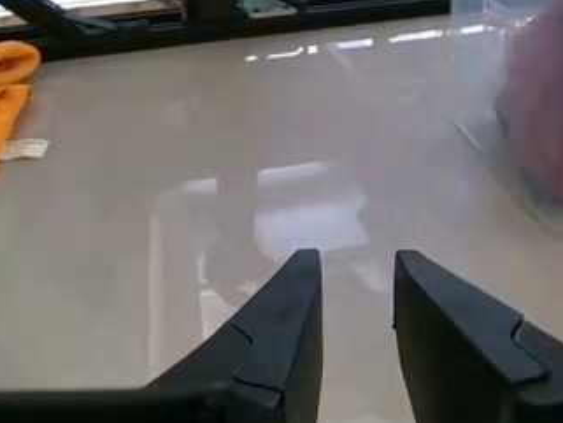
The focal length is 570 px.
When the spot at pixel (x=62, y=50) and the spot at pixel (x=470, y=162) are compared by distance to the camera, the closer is the spot at pixel (x=470, y=162).
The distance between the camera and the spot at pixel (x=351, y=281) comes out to 284 millimetres.
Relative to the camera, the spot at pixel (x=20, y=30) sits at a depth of 555 millimetres.
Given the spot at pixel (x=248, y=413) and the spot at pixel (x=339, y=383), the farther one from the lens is the spot at pixel (x=339, y=383).
